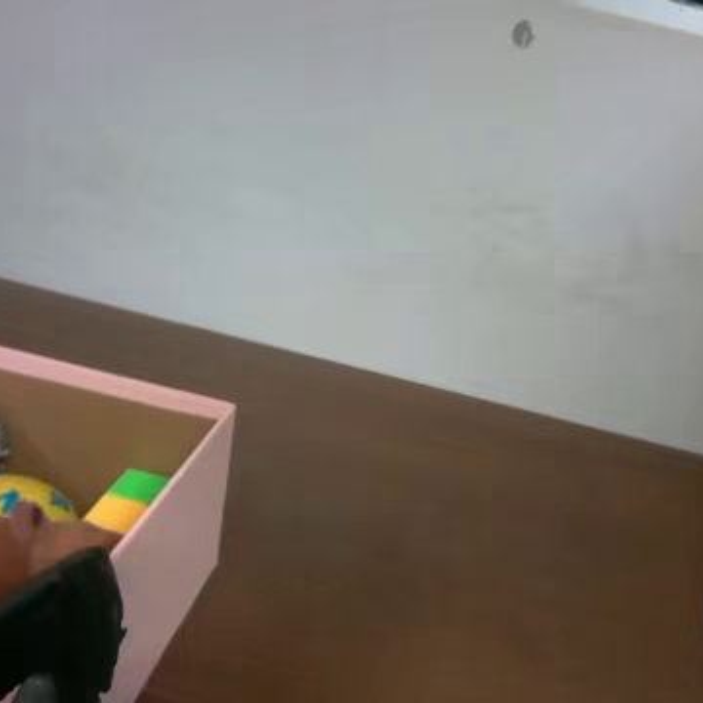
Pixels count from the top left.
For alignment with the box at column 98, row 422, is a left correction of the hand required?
yes

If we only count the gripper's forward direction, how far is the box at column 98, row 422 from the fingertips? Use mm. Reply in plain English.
Depth-wise, along the approach, the box at column 98, row 422 lies in front of the fingers by 215 mm.

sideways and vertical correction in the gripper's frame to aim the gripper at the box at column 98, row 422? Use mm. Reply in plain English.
The alignment correction needed for the box at column 98, row 422 in the gripper's frame is 174 mm to the left and 103 mm down.

